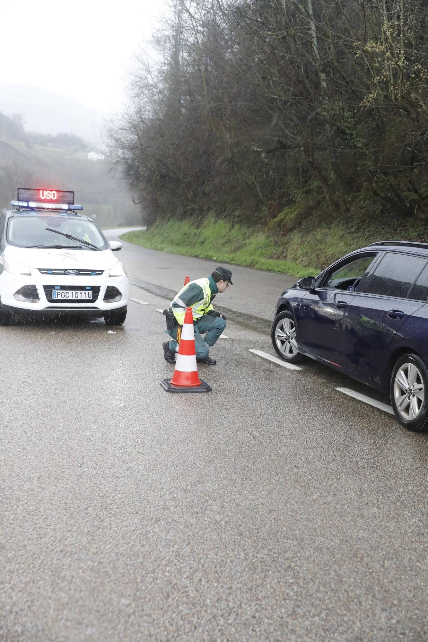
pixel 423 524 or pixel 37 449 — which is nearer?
pixel 423 524

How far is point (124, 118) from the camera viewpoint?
43.0 metres

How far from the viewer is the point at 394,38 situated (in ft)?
40.8

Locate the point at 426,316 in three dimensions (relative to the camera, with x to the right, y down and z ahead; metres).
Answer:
(1.78, -0.04, 5.11)

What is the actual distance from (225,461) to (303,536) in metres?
1.15

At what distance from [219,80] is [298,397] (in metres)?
24.9

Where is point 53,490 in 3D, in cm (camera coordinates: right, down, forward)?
(-101, 106, 380)

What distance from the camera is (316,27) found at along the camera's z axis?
17.7m

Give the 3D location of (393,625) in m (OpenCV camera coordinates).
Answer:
(0.77, 1.31, 2.61)

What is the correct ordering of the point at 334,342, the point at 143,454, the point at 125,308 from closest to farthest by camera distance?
1. the point at 143,454
2. the point at 334,342
3. the point at 125,308

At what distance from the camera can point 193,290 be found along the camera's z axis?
7.21 meters

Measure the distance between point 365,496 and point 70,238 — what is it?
7806mm

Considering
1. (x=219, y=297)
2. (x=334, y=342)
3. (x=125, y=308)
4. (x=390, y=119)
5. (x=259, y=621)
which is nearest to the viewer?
(x=259, y=621)

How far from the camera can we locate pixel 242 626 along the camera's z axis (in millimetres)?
2562

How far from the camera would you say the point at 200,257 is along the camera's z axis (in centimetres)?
2758

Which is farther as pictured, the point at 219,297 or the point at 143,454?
the point at 219,297

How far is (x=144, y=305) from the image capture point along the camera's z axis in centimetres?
1303

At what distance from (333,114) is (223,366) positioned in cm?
1249

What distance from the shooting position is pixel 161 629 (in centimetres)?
252

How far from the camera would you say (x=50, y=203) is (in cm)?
1155

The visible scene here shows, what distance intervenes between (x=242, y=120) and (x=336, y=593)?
26549mm

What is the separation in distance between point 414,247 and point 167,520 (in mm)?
3661

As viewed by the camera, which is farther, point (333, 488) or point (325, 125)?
point (325, 125)
